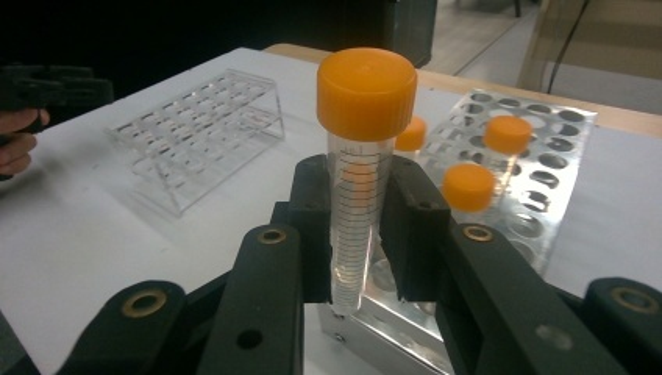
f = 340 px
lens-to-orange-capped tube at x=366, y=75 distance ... 65 millimetres.
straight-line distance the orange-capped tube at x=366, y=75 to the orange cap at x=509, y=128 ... 129 millimetres.
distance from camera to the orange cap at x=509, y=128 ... 165 millimetres.
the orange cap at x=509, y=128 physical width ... 20 millimetres.
